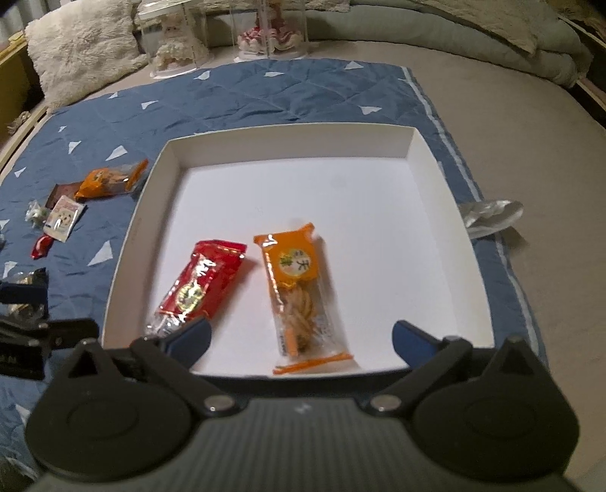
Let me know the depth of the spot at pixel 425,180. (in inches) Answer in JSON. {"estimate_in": 11.7}
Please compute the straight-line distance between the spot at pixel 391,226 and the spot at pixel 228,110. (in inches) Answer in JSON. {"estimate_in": 13.0}
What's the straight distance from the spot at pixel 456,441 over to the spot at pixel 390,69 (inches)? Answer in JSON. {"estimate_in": 25.7}
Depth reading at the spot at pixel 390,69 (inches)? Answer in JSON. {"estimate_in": 19.3}
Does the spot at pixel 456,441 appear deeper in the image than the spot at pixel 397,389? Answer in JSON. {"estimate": false}
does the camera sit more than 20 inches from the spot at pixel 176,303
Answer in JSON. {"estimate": false}
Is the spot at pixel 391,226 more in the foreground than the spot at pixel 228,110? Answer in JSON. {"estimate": true}
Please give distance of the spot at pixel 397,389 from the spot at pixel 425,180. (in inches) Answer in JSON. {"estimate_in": 11.4}
